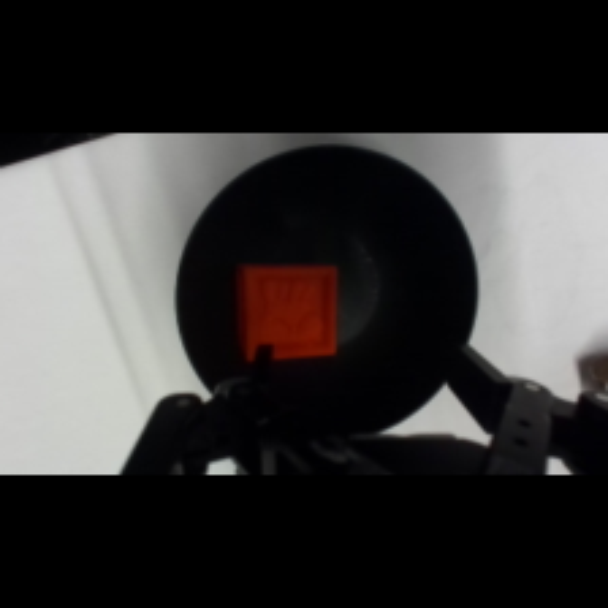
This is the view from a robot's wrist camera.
The bowl at x=408, y=218 sits 0.221m from the camera.
From the lens, the spot at x=199, y=351 is about 0.206m away.
The distance from the camera to the spot at x=351, y=297 comes out to 0.252m.
The actual distance between the bowl at x=408, y=218 and the spot at x=351, y=297 is close to 0.069m.
Relative to the camera, the spot at x=481, y=147 sits at a depth of 0.238m.
From the look of it, the spot at x=147, y=199 is 0.234m from the camera.
The spot at x=123, y=329 lies at roughly 0.249m from the camera.
The estimated depth of the spot at x=42, y=150 from the camera is 0.225m.
